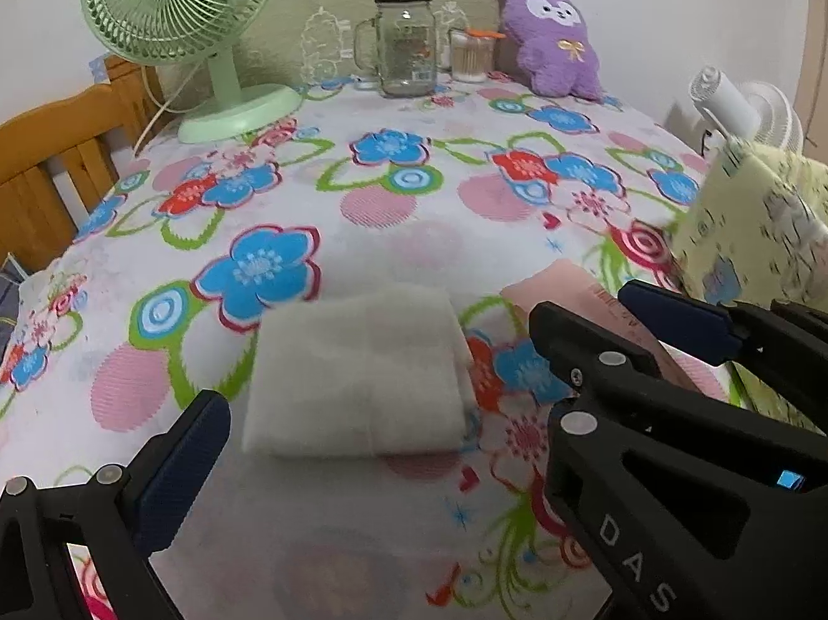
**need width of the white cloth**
8.9 cm

